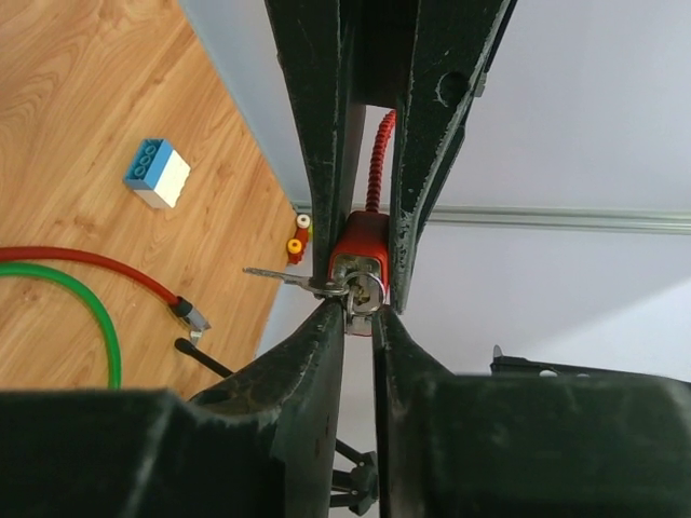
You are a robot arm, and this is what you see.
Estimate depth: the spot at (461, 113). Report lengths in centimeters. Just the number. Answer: 12.1
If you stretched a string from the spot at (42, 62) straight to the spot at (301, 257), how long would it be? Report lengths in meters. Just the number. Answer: 0.577
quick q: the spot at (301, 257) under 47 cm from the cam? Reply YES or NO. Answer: NO
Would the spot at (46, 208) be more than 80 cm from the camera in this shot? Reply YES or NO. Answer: NO
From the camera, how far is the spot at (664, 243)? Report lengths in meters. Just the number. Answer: 0.800
